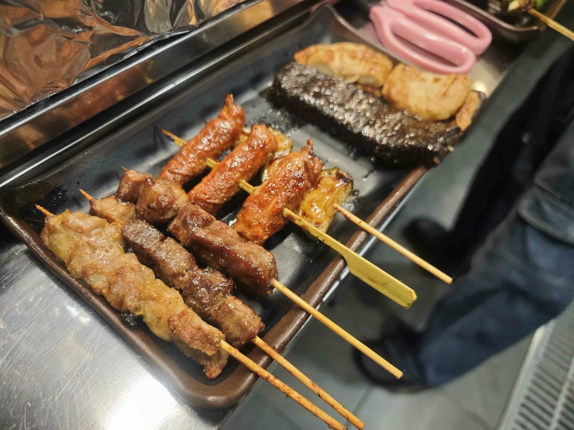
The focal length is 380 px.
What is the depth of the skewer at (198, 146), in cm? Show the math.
Edge pixels: (241, 107), (175, 182)
Actual size ≈ 5.8 cm
Size in pixels = √((241 - 175)² + (182 - 107)²) = 100 px
Distance from the camera = focal length × actual size / size in pixels = 380 × 5.8 / 100 = 22.0 cm
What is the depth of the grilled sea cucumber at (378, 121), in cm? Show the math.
Edge pixels: (271, 87), (449, 152)
Actual size ≈ 12.4 cm
Size in pixels = √((449 - 271)² + (152 - 87)²) = 189 px
Distance from the camera = focal length × actual size / size in pixels = 380 × 12.4 / 189 = 24.9 cm
